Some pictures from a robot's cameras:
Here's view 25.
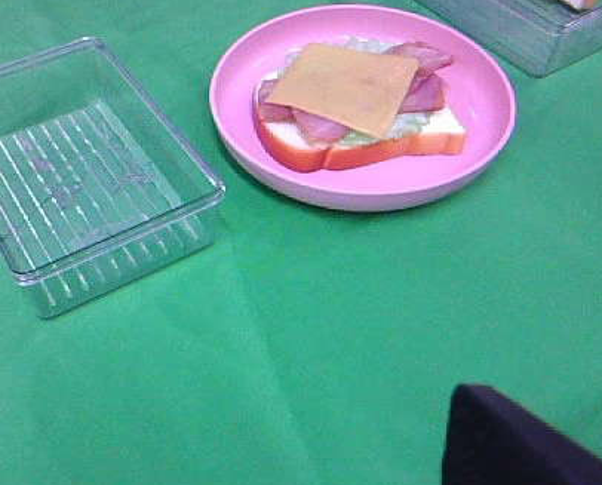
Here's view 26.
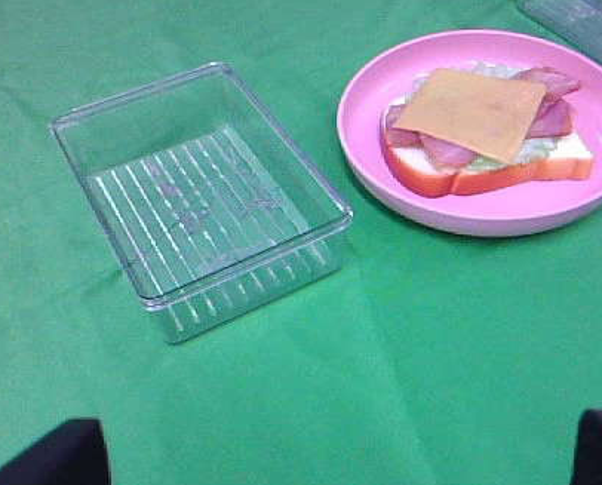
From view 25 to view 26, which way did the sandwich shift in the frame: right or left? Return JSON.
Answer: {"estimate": "right"}
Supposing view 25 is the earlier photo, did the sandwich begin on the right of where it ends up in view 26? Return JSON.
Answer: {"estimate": "no"}
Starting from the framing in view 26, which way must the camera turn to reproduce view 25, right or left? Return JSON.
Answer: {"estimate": "right"}
